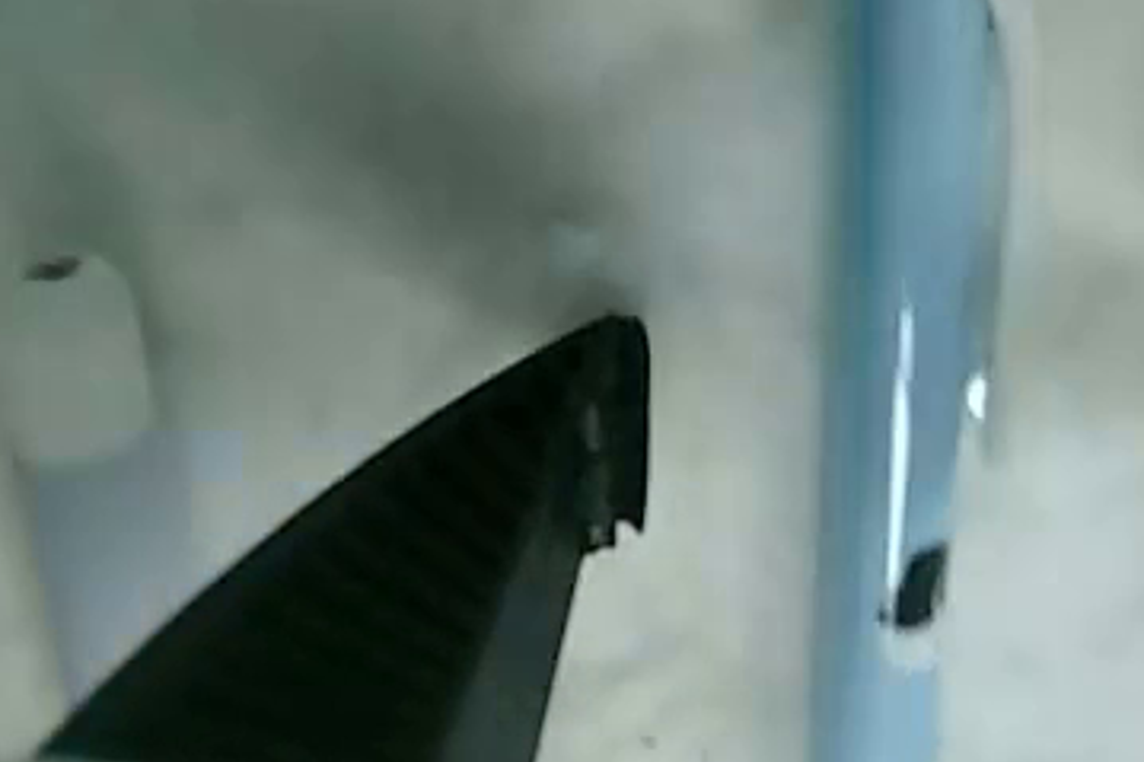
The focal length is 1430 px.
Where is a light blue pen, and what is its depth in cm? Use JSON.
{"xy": [925, 71], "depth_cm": 12.4}
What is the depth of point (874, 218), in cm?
13.1
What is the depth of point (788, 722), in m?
0.160
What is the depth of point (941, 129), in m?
0.126
